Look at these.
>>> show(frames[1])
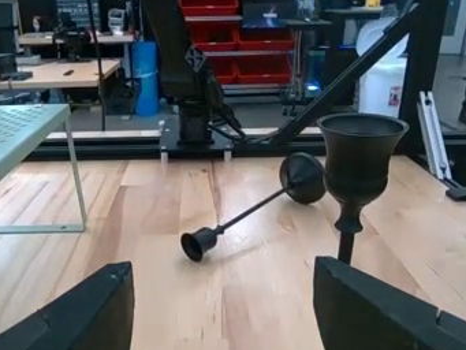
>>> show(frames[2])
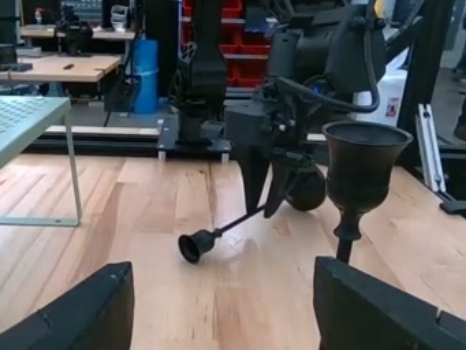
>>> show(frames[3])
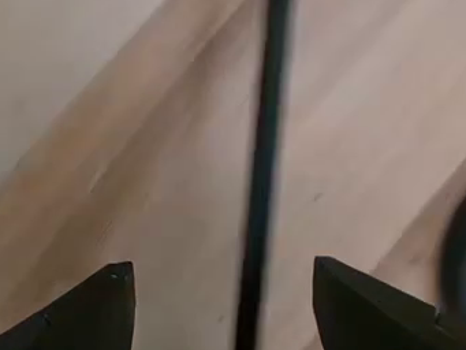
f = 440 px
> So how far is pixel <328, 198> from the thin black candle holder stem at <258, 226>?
0.9 inches
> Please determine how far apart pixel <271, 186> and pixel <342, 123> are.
1.0 inches
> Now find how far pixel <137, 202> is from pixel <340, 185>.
2.2 inches
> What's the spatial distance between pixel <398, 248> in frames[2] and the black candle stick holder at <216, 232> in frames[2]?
8.3 inches
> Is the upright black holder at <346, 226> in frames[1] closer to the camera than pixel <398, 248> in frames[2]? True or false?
true
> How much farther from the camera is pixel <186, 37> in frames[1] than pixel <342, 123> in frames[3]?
21.5 inches
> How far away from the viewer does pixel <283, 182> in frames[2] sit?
19.3 inches
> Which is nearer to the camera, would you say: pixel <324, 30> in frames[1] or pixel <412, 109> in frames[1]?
pixel <412, 109> in frames[1]
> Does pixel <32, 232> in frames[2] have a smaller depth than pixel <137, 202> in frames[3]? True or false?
false
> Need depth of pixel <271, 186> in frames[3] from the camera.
4.7 inches
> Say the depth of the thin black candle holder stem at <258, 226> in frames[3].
4.7 inches
